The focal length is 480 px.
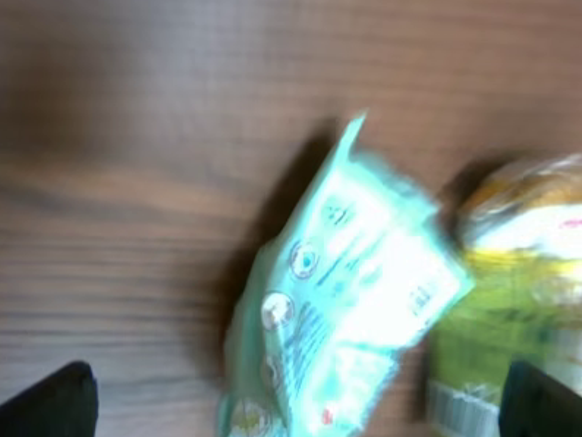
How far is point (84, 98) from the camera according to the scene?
5.47 inches

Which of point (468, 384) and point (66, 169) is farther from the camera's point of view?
point (468, 384)

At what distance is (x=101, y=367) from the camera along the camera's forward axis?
16.1cm

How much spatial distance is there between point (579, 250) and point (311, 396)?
105mm

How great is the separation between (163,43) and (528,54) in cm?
14.5

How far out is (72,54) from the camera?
5.32 inches

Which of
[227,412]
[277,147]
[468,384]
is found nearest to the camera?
[227,412]

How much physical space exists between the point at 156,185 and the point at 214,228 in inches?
0.96

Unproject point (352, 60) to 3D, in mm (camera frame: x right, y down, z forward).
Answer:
(21, -55, 166)

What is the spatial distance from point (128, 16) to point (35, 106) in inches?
1.45

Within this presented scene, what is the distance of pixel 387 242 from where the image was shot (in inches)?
6.28

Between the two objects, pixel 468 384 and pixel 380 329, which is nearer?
pixel 380 329

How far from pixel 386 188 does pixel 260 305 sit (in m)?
0.057

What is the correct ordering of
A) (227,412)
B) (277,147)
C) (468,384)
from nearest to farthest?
(227,412) → (277,147) → (468,384)

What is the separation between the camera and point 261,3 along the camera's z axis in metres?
0.150

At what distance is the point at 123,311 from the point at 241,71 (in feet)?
0.290

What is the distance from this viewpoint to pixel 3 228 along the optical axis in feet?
0.458

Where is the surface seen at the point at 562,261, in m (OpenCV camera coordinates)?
(0.095, 0.015, 0.166)

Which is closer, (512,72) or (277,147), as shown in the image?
(277,147)

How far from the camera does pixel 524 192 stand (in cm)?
16.8

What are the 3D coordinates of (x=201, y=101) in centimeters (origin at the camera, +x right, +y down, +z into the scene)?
(-2.8, -3.7, 15.1)

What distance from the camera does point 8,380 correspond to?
151 mm

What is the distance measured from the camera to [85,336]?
0.513 ft
